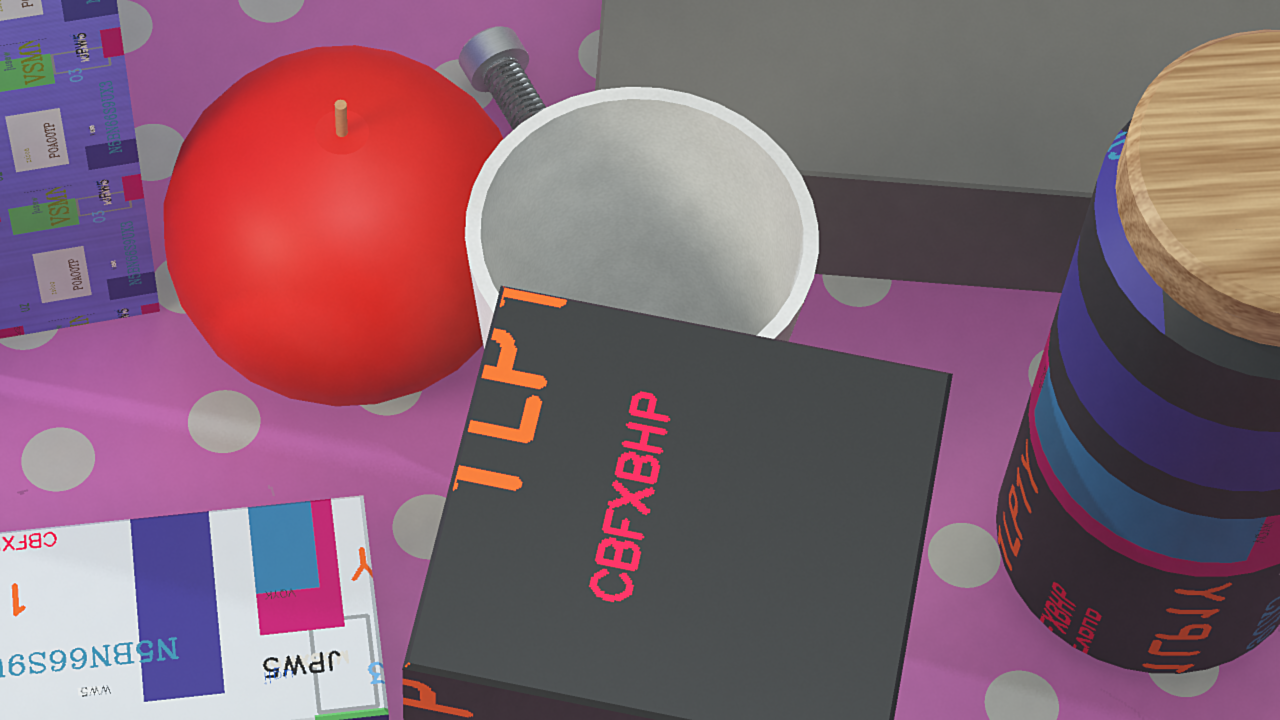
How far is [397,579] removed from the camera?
72.7 cm

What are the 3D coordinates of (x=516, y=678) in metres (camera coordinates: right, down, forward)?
(-0.018, 0.048, 0.490)

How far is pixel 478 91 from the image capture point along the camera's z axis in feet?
2.61

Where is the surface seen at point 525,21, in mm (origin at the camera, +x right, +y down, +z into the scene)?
(-28, -83, 806)

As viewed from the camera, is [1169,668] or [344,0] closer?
[1169,668]

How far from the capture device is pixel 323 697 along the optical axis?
2.195 feet

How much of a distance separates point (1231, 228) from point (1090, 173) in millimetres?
141

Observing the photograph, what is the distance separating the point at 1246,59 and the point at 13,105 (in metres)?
0.25

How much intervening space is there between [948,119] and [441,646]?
0.950 feet

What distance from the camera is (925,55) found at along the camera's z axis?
754 millimetres

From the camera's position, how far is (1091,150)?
2.439ft

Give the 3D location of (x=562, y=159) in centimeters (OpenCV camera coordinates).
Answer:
(-1.6, -4.1, 67.7)

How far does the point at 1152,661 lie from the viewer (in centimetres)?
71.3

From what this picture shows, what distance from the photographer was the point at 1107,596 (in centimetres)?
69.6

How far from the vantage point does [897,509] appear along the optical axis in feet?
1.67

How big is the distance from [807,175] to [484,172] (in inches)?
4.13

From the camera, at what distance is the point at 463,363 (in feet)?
2.39

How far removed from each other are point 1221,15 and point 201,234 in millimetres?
244

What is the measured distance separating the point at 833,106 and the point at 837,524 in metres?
0.25
